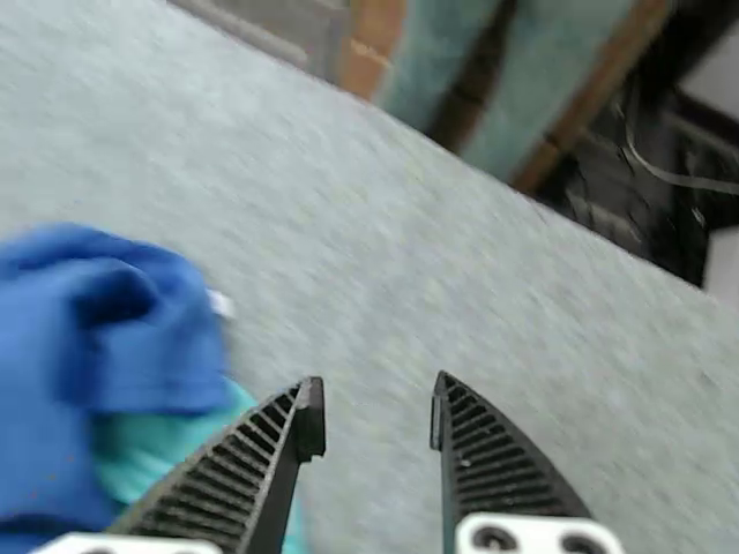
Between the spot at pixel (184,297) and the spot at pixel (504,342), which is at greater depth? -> the spot at pixel (504,342)
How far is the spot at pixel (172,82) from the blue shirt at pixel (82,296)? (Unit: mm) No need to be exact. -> 174mm
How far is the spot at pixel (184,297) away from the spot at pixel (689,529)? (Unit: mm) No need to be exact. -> 323mm
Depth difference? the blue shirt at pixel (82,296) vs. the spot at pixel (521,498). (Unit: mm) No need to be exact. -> 168mm
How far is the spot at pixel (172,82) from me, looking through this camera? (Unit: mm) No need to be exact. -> 355mm
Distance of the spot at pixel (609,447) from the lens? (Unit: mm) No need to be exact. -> 321mm
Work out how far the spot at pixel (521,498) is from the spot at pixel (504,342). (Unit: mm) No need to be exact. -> 259mm
